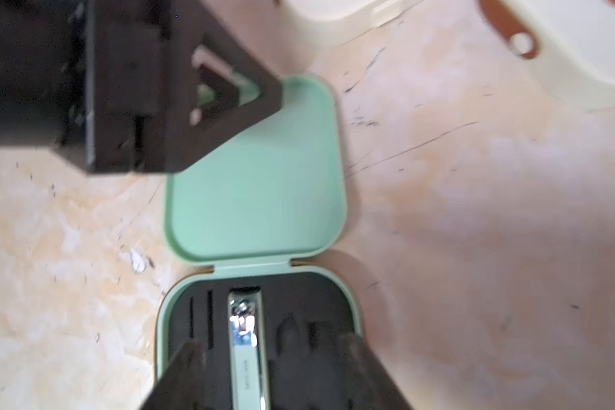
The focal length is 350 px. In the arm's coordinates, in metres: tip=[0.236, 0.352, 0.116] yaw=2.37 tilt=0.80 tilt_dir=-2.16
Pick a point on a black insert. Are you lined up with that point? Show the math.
Black insert: at (305, 295)
Going straight down, the gripper lands at: (300, 334)
Gap right in the image ≈ 0.003 m
Gap up in the image ≈ 0.018 m
Image right, in the arm's axes = (cos(yaw), sin(yaw)) = (cos(2.37), sin(2.37)) = (-0.717, 0.697)
Image up, in the arm's axes = (-sin(yaw), cos(yaw)) = (-0.697, -0.717)
Move = gap right × image right + gap up × image up = 0.003 × (-0.717, 0.697) + 0.018 × (-0.697, -0.717) = (-0.015, -0.011) m
Target = tip + move = (0.236, 0.352) + (-0.015, -0.011) = (0.221, 0.341) m
Distance to move = √((-0.015)² + (-0.011)²) = 0.019 m
Lined up (within 0.02 m)? 0.019 < 0.02, so yes
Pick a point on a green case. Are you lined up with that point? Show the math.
Green case: at (167, 322)
Going straight down, the gripper lands at: (300, 334)
Gap right in the image ≈ -0.075 m
Gap up in the image ≈ 0.004 m
Image right, in the arm's axes = (cos(yaw), sin(yaw)) = (cos(2.37), sin(2.37)) = (-0.717, 0.697)
Image up, in the arm's axes = (-sin(yaw), cos(yaw)) = (-0.697, -0.717)
Move = gap right × image right + gap up × image up = -0.075 × (-0.717, 0.697) + 0.004 × (-0.697, -0.717) = (0.051, -0.055) m
Target = tip + move = (0.236, 0.352) + (0.051, -0.055) = (0.287, 0.297) m
Distance to move = √(0.051² + (-0.055)²) = 0.075 m
Lined up (within 0.02 m)? 0.075 ≥ 0.02, so no
